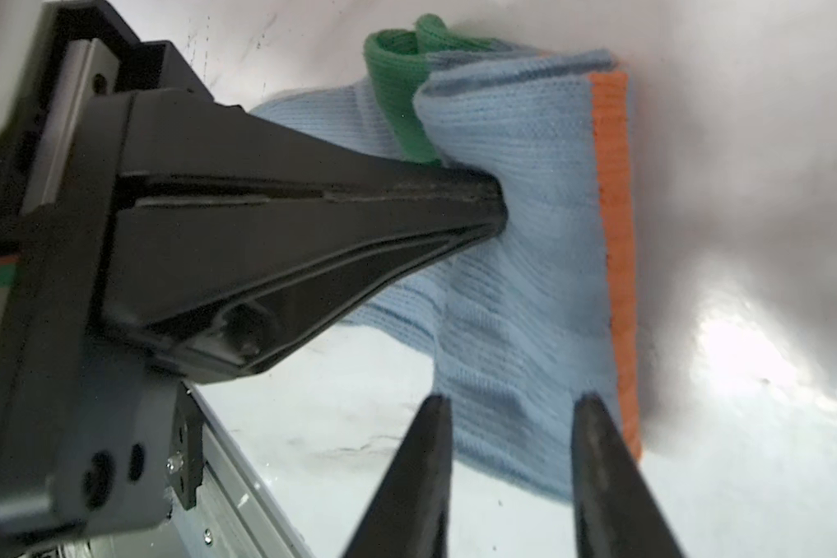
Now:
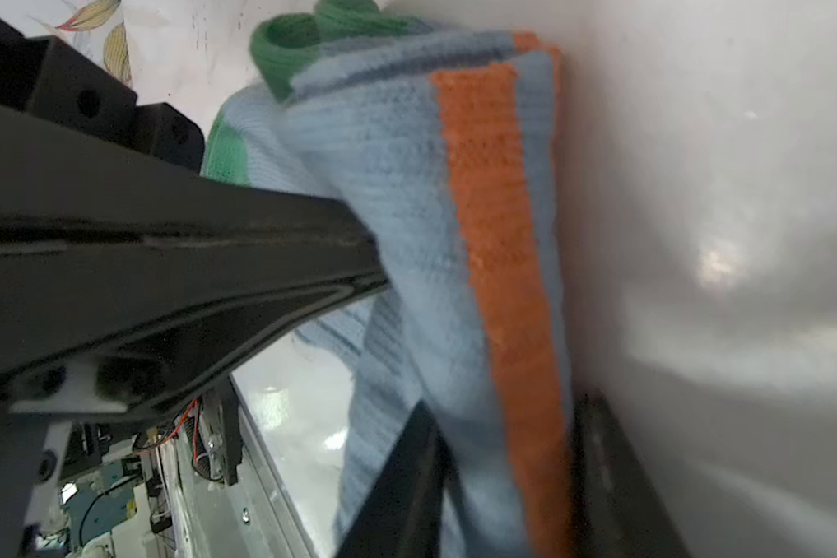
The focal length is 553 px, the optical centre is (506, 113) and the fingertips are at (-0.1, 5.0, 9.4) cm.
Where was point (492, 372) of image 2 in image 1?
[607, 277]
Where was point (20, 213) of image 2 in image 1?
[222, 174]
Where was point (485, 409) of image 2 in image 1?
[601, 304]
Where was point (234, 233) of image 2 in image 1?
[387, 191]
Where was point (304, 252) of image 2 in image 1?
[439, 206]
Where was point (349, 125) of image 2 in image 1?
[528, 105]
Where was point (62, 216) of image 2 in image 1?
[255, 177]
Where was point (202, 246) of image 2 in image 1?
[367, 200]
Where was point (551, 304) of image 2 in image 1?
[633, 233]
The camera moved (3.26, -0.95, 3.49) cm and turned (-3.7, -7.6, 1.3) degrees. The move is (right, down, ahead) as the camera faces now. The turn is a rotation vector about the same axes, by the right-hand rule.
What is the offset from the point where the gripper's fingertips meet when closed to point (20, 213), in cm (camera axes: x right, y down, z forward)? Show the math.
In image 1: (222, 174)
Lens distortion: small
Corrected for the turn = (222, 174) rotated by (3.7, 7.6, -1.3) degrees = (311, 141)
Parallax in x = 311 - 20 = 291 px
Pixels from centre = 311 - 506 = -195 px
Depth = (focal length * move right - pixels from centre * move ahead) / parallax = (553 * 3.26 - (-195) * 3.49) / 291 = (1802.78 - (-680.55)) / 291 = 2483.33 / 291 = 8.5 cm
Right of the camera = (x - centre x) * depth / focal length = (20 - 506) * 8.5 / 553 = -7.5 cm
Down from the camera = (y - centre y) * depth / focal length = (213 - 113) * 8.5 / 553 = 1.5 cm
Offset = (right, down, depth) - fingertips = (-7.5, 1.5, 8.5) - (-0.1, 5.0, 9.4) = (-7.4, -3.5, -0.9) cm
Between the fingers? no
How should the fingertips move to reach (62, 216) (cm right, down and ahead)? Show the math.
In image 1: (255, 177)
Lens distortion: small
Corrected for the turn = (255, 177) rotated by (3.7, 7.6, -1.3) degrees = (341, 143)
Parallax in x = 341 - 62 = 279 px
Pixels from centre = 341 - 506 = -165 px
Depth = (focal length * move right - pixels from centre * move ahead) / parallax = (553 * 3.26 - (-165) * 3.49) / 279 = (1802.78 - (-575.85)) / 279 = 2378.63 / 279 = 8.5 cm
Right of the camera = (x - centre x) * depth / focal length = (62 - 506) * 8.5 / 553 = -6.8 cm
Down from the camera = (y - centre y) * depth / focal length = (216 - 113) * 8.5 / 553 = 1.6 cm
Offset = (right, down, depth) - fingertips = (-6.8, 1.6, 8.5) - (-0.1, 5.0, 9.4) = (-6.7, -3.4, -0.9) cm
Between the fingers? no
